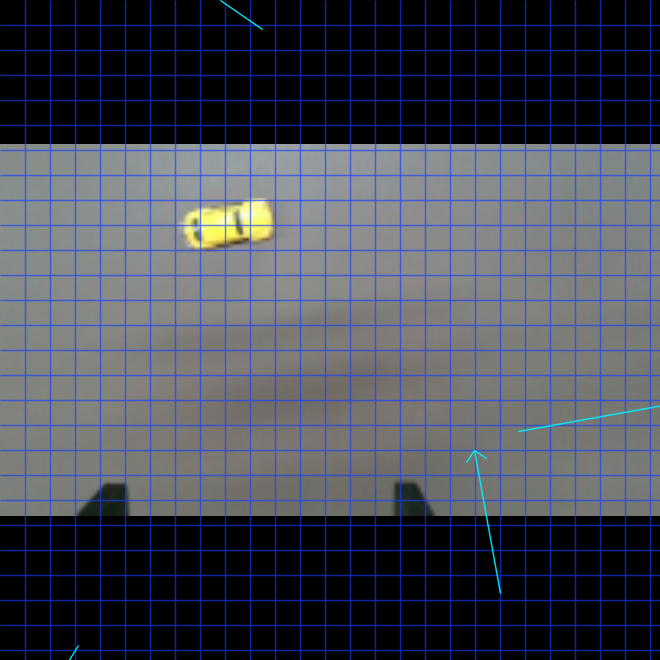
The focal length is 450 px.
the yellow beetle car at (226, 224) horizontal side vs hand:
left
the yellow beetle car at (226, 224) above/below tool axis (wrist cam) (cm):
up 14.0
